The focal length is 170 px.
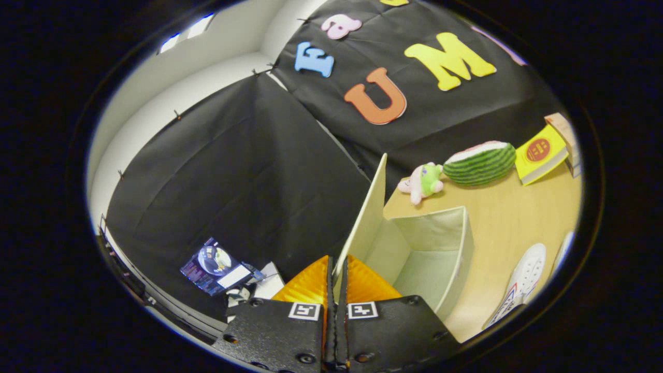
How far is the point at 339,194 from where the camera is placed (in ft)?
3.34

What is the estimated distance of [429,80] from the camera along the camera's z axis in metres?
0.48

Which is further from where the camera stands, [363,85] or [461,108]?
[363,85]

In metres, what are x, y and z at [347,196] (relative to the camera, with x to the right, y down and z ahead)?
(0.072, 0.055, 1.031)

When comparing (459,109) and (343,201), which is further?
(343,201)

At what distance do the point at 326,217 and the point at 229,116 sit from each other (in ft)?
3.16

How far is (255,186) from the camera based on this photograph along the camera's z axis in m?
0.88

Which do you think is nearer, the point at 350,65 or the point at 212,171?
the point at 350,65

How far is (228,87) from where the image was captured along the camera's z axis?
29.03 inches

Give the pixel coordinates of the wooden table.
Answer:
(518, 212)

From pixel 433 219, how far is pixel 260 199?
0.87 m

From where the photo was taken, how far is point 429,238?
1.163ft

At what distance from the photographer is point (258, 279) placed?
0.78 meters

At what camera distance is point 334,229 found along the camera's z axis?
1020 mm

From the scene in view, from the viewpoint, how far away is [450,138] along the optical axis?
1.989 feet

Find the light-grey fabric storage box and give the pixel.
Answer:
(456, 248)

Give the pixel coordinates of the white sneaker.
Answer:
(524,277)

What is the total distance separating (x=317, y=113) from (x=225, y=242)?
3.597 feet

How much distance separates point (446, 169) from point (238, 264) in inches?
44.93

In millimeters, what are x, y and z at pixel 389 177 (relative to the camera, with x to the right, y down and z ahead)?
(334, -81, 1001)
